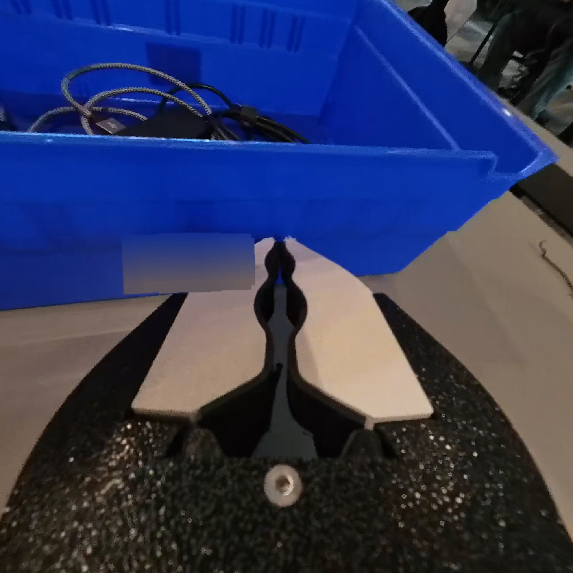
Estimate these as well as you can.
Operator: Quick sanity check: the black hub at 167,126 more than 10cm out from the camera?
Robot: yes
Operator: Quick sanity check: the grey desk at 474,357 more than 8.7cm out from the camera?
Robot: yes
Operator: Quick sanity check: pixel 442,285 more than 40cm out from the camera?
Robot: no
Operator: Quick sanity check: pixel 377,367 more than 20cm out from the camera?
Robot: no
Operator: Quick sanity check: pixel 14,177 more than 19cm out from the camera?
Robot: no
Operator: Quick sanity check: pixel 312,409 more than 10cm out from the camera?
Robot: no
